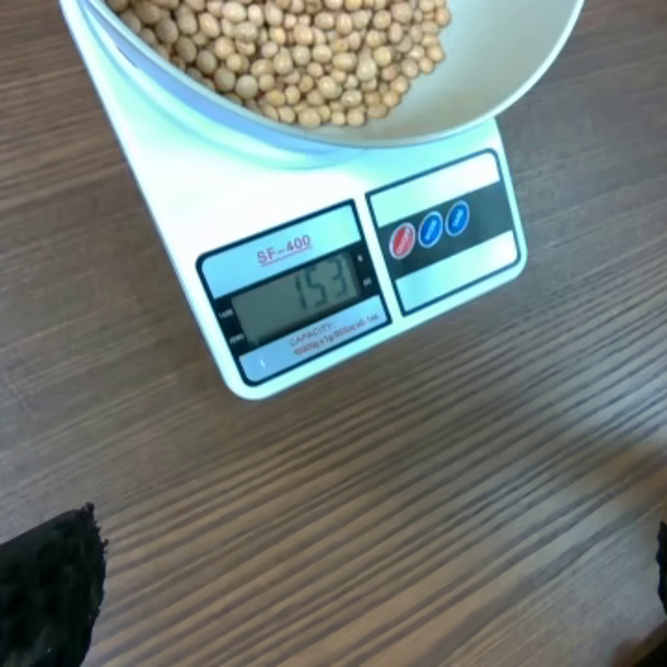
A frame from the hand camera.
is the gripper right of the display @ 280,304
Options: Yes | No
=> Yes
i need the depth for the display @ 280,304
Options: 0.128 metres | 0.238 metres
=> 0.238 metres
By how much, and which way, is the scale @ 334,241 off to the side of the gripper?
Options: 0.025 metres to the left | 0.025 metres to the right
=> 0.025 metres to the left
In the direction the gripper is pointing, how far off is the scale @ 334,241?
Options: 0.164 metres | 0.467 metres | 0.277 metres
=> 0.164 metres
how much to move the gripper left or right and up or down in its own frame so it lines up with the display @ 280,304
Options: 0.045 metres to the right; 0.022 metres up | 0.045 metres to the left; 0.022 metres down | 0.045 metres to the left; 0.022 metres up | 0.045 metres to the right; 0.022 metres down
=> 0.045 metres to the left; 0.022 metres down
